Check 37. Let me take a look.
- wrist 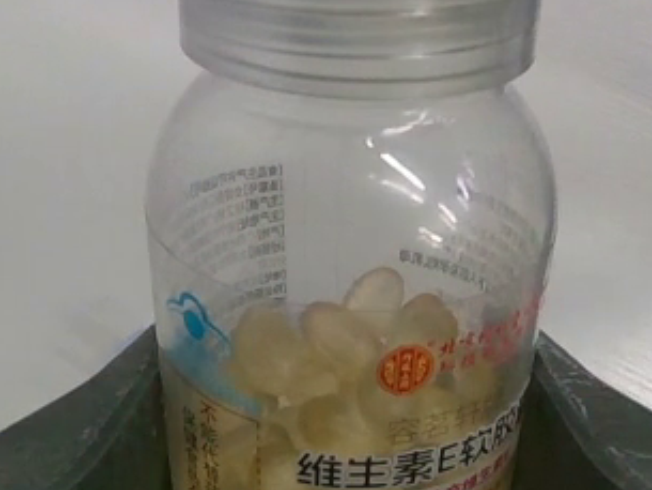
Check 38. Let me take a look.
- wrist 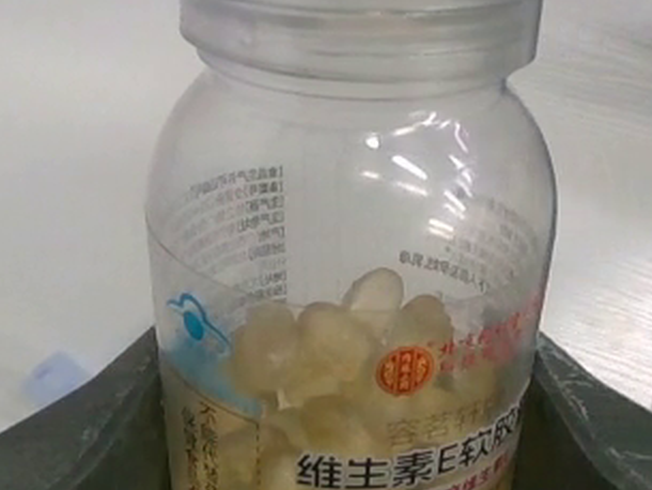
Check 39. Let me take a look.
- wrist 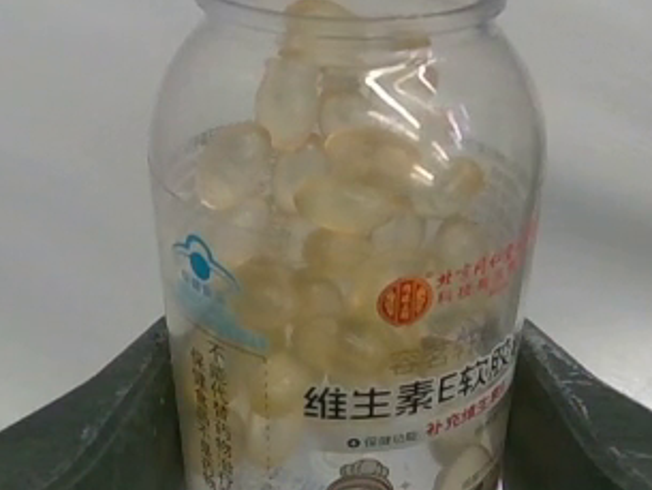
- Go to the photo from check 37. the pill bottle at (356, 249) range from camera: 8.8 cm
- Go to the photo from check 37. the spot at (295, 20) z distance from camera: 8.0 cm
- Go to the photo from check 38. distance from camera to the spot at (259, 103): 9.2 cm
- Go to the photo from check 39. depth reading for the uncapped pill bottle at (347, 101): 8.7 cm
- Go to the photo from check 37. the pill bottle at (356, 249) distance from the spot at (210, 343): 2.2 cm
